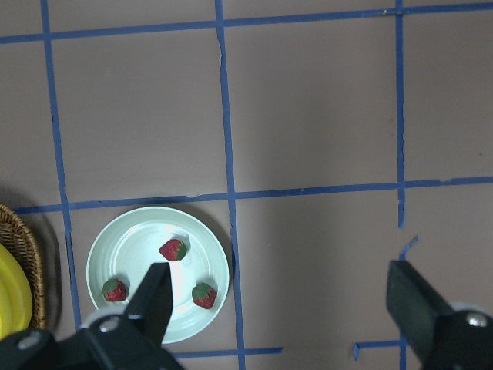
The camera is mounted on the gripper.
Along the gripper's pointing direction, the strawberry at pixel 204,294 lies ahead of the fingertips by 300 mm.
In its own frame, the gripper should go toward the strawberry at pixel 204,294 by 84 mm to the left and 178 mm down.
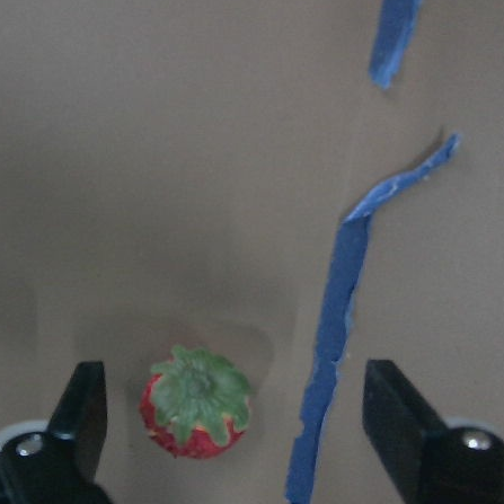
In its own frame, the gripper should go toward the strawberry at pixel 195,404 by 12 mm to the left and 4 mm down.
